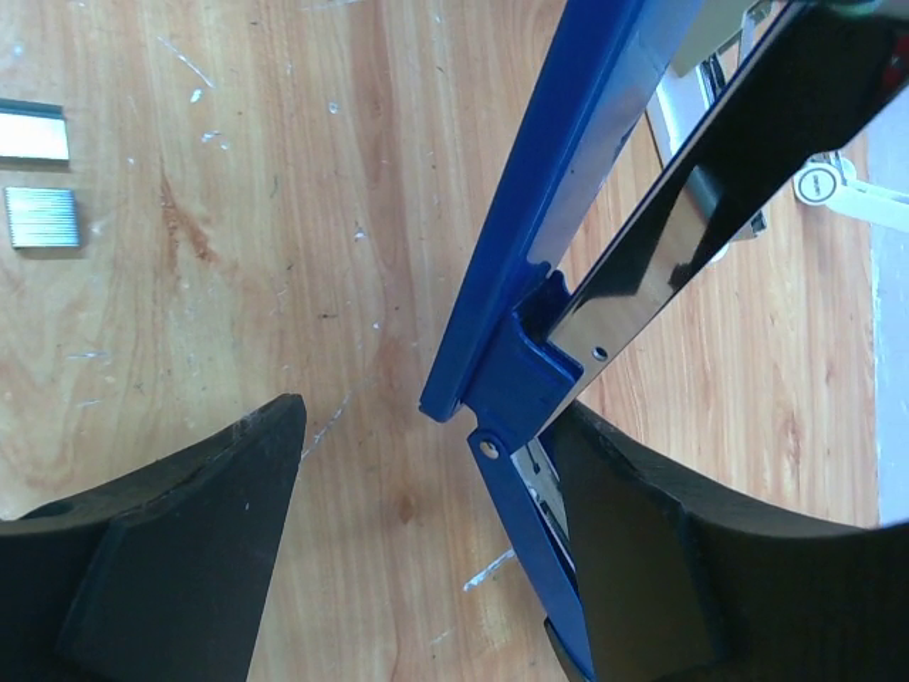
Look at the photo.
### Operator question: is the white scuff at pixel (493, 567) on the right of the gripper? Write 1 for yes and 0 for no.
1

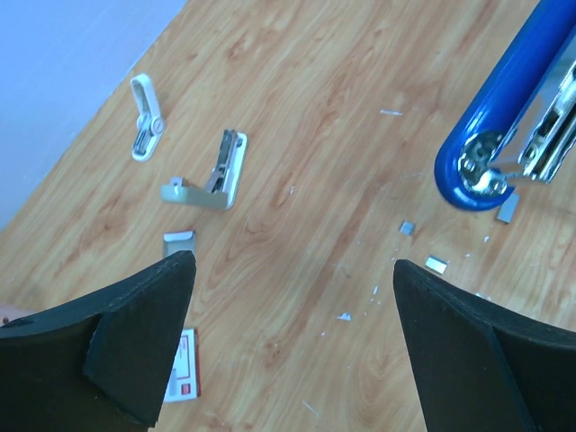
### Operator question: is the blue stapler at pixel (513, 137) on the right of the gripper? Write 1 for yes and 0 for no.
1

